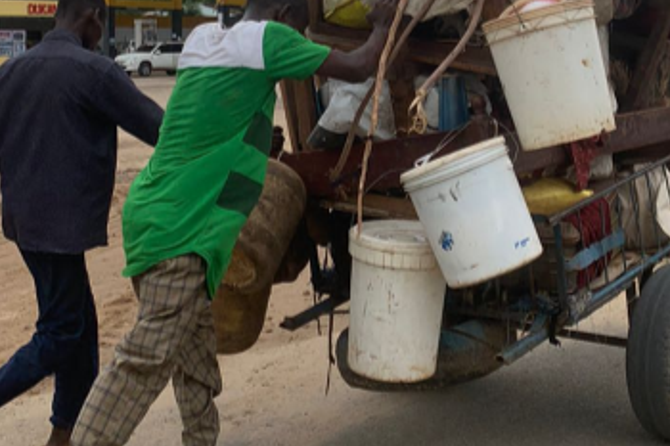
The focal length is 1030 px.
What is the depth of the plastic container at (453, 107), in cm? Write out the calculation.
Opposite edges: (453, 74), (453, 130)
Real size ≈ 20.9 cm
Size in the image = 130 - 74 = 56 px
Distance = focal length * real size / size in the image = 1030 * 20.9 / 56 = 384.4 cm
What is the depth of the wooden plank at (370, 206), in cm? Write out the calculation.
Opposite edges: (323, 203), (413, 209)
Real size ≈ 33.4 cm
Size in the image = sqrt((413 - 323)^2 + (209 - 203)^2) = 90 px
Distance = focal length * real size / size in the image = 1030 * 33.4 / 90 = 382.2 cm
